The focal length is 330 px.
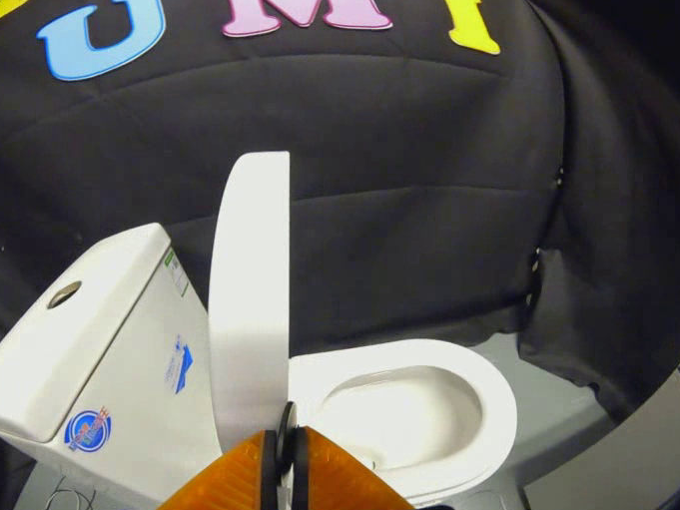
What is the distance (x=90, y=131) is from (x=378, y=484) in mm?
752

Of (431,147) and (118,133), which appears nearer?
(118,133)

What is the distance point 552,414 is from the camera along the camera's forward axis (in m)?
0.754

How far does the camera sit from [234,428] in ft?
0.387

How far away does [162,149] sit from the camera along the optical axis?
1.812 ft

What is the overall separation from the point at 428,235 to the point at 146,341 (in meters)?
0.691

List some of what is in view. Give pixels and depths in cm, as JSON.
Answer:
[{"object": "upright lid", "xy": [250, 293], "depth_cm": 12.4}]

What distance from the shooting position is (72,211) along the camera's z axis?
0.540m

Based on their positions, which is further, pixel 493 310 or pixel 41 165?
pixel 493 310

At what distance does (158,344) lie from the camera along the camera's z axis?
311mm

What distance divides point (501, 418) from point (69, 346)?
1.746 ft

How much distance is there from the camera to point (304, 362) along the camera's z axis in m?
0.502

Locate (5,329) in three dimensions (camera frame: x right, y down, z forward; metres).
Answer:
(-0.947, 0.194, 0.539)

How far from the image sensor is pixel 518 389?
0.854 meters

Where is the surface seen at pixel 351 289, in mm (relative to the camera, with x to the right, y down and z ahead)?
(31, 101, 829)

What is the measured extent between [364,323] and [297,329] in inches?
7.55

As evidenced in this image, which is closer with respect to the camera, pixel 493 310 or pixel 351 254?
pixel 351 254

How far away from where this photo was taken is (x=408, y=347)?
51.9cm
